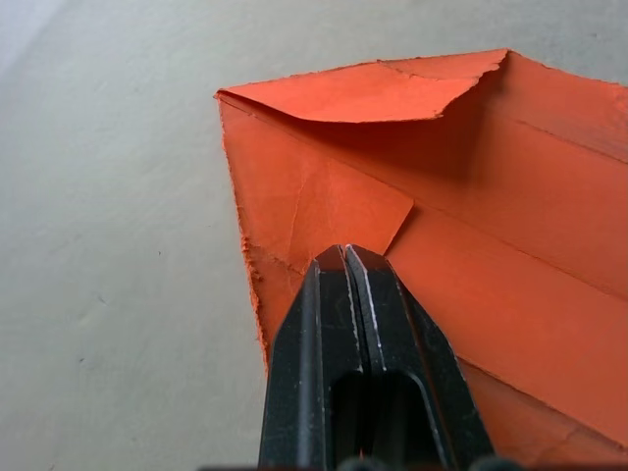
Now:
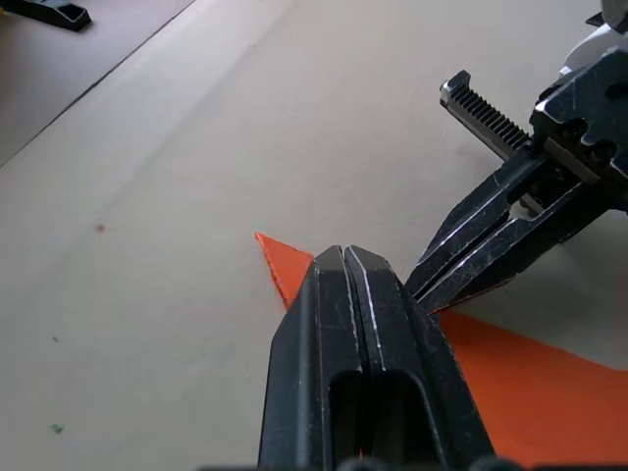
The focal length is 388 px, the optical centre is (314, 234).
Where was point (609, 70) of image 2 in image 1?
moved
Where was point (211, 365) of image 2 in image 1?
[112, 294]
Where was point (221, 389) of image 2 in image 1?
[128, 321]
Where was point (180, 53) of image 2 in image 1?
out of view
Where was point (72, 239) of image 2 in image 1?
out of view
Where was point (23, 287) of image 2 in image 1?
out of view
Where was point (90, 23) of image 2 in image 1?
out of view
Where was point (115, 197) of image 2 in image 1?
out of view
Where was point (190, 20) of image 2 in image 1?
out of view
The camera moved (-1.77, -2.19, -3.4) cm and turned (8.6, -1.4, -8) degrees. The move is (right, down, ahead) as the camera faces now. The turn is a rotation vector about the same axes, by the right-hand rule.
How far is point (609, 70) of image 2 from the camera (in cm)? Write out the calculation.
Match in image 1: it moved, so can't triangulate
Estimated depth ≈ 10.7 cm
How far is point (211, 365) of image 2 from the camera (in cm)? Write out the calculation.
Match in image 1: (112, 294)
Lens distortion: small
With the camera's turn undone = (112, 294) rotated by (-8.6, 1.4, 8) degrees = (108, 325)
Shift in x = 108 − 211 = -103 px
Pixels from centre = 108 − 314 = -206 px
Depth = (focal length × move right − pixels from centre × move ahead) ÷ shift = (388 × (-1.77) − (-206) × (-3.4)) ÷ (-103) = (-686.76 − 700.4) ÷ (-103) = -1387.16 ÷ (-103) = 13.5 cm
